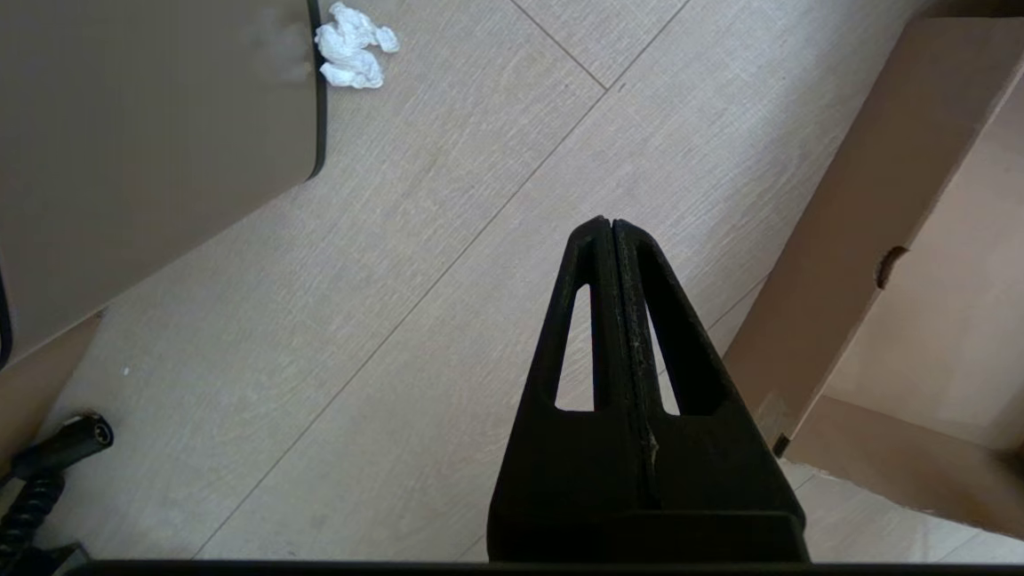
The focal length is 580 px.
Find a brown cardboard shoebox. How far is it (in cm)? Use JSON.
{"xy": [929, 352], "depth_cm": 52.5}
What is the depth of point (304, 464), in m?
0.55
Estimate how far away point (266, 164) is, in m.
0.35
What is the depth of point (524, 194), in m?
0.46
